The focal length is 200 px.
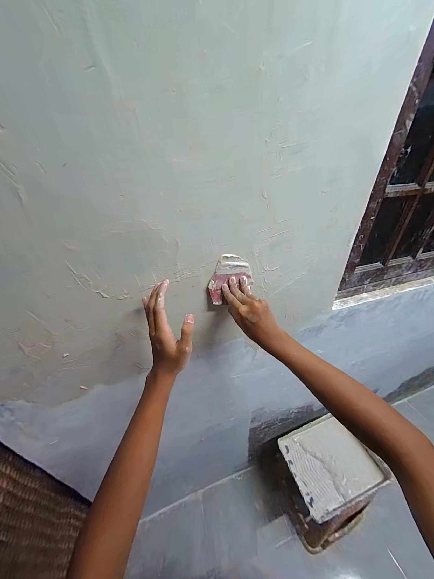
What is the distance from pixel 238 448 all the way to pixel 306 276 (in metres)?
1.170

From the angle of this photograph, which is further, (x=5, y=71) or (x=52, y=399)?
(x=52, y=399)

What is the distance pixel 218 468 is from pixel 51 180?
1.461 m

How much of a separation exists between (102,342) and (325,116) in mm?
579

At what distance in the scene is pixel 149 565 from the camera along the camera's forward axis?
2.925 ft

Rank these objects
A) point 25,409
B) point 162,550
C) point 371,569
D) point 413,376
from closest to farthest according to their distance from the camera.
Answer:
point 25,409 < point 371,569 < point 162,550 < point 413,376

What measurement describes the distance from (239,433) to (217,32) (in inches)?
59.46

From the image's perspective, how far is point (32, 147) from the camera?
245 millimetres

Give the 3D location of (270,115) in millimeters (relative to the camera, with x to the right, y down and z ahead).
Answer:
(80, -262, 305)

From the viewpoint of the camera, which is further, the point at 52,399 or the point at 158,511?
the point at 158,511

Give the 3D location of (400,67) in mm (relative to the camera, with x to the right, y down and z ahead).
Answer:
(290, -351, 320)

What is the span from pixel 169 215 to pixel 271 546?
1504 mm

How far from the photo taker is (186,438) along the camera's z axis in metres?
1.152

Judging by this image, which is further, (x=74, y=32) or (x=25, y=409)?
(x=25, y=409)

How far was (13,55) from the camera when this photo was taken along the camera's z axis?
20.7cm

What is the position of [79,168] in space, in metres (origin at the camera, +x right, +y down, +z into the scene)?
(-0.184, -0.161, 0.271)

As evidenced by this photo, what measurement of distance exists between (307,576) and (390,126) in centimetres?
162.1

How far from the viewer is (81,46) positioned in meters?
0.217

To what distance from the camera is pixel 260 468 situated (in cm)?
113.6

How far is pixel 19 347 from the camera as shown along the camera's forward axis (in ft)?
1.219

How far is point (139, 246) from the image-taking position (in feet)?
1.146

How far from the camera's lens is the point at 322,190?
1.308 feet

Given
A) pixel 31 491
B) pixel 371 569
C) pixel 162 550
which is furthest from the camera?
pixel 162 550
